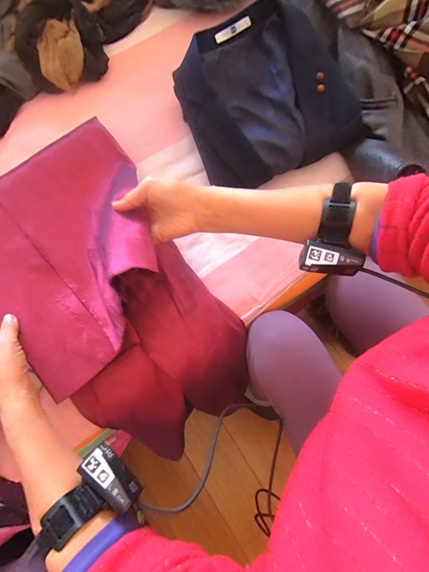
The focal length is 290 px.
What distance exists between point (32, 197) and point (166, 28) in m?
0.423

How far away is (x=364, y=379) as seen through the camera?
0.284 m

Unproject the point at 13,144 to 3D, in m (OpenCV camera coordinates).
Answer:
(-0.365, -0.255, 0.535)

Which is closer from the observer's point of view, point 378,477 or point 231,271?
point 378,477

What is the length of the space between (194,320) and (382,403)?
0.285 m

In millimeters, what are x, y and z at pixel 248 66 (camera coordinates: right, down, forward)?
(58, -370, 498)

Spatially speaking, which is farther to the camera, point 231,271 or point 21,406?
point 231,271

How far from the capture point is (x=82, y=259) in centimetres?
47.9

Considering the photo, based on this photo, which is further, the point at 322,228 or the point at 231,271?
the point at 231,271

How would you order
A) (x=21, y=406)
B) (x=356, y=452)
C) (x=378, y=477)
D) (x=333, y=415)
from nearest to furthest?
(x=378, y=477) → (x=356, y=452) → (x=333, y=415) → (x=21, y=406)

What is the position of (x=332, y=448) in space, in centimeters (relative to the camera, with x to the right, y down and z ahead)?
(10.2, 14.1, 24.3)

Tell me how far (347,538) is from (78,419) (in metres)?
0.406

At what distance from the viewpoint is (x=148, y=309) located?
46.8cm

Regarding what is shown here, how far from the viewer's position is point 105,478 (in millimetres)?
294

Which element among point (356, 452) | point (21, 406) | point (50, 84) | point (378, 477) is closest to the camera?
point (378, 477)

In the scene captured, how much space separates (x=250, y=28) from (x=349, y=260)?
1.424ft

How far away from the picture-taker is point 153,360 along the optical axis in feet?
1.488

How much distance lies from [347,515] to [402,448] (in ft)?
0.202

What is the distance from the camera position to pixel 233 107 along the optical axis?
501mm

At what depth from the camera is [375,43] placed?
0.535 metres

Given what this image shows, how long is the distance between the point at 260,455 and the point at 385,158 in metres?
0.829

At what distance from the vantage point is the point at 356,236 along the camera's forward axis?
1.088 feet

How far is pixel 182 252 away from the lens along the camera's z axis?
0.517m
